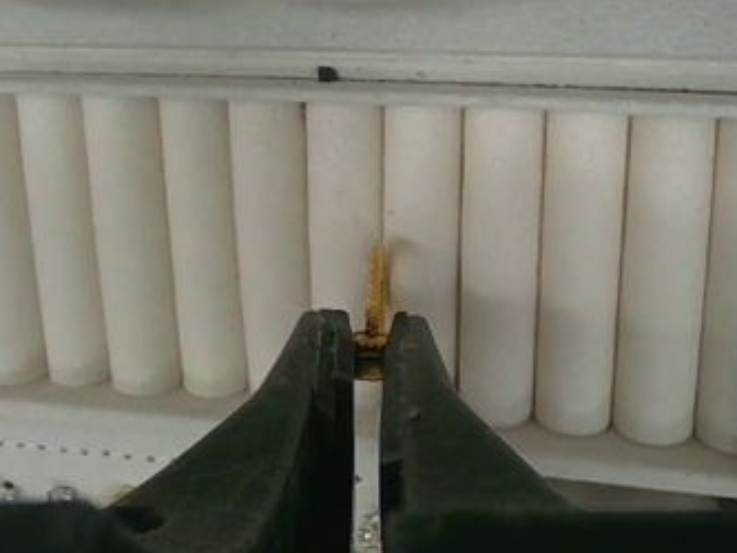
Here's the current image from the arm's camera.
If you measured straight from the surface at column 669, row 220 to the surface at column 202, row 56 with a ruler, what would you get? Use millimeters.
78 millimeters
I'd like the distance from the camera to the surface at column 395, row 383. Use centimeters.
11 centimeters
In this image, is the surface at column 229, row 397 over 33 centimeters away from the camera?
nope
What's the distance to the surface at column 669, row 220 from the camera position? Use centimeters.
15 centimeters
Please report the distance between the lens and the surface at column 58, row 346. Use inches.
7 inches
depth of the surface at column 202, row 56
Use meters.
0.15 meters
